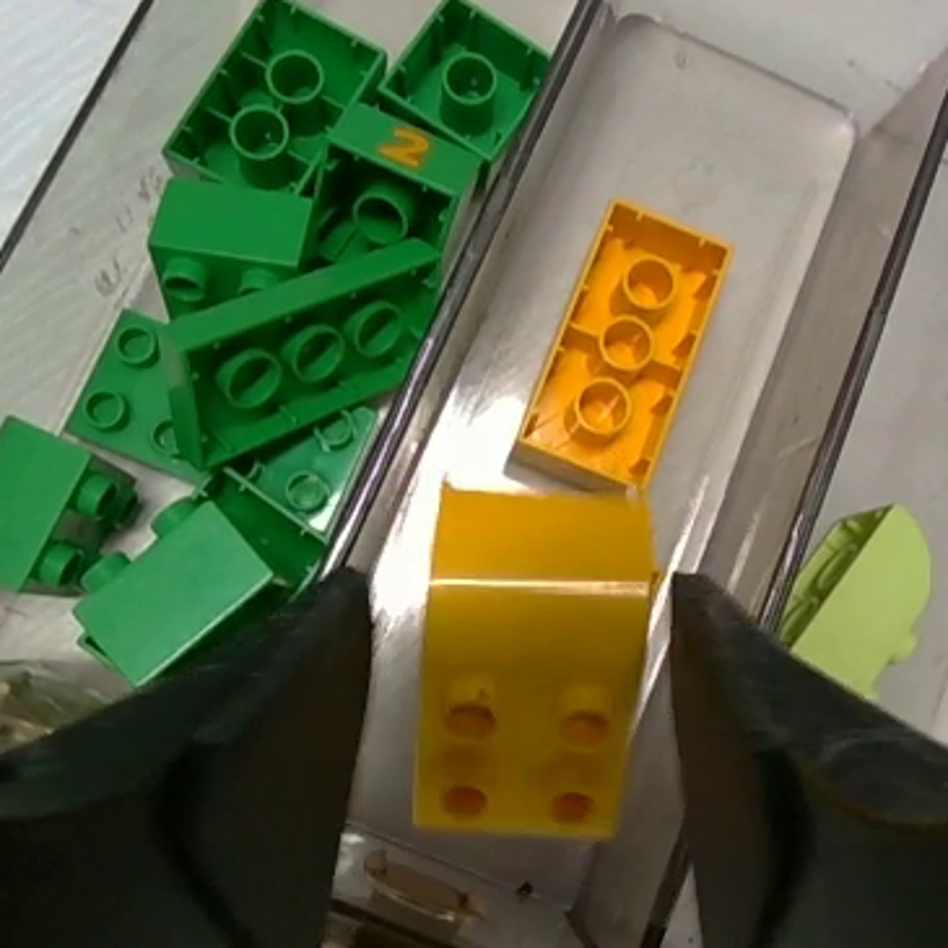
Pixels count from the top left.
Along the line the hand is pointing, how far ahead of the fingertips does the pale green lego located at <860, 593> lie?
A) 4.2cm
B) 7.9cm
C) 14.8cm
A)
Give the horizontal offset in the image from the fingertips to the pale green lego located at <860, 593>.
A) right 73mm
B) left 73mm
A)
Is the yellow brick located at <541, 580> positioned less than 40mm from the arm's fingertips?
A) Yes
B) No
A)
